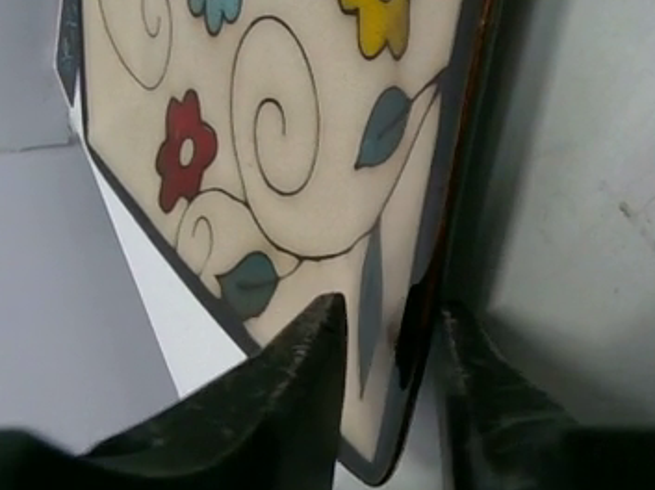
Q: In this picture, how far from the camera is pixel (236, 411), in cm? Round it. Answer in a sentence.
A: In this image, the depth of pixel (236, 411) is roughly 10 cm.
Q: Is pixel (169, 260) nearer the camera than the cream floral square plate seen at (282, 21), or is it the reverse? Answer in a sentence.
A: In the depth comparison of pixel (169, 260) and the cream floral square plate seen at (282, 21), the closer one is the cream floral square plate seen at (282, 21).
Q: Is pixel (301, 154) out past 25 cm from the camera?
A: no
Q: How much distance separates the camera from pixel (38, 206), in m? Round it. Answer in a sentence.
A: In camera coordinates, pixel (38, 206) has a depth of 0.41 m.
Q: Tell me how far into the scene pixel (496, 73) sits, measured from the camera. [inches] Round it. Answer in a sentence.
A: The camera is separated from pixel (496, 73) by 5 in.
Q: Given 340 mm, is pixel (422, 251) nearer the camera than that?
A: yes
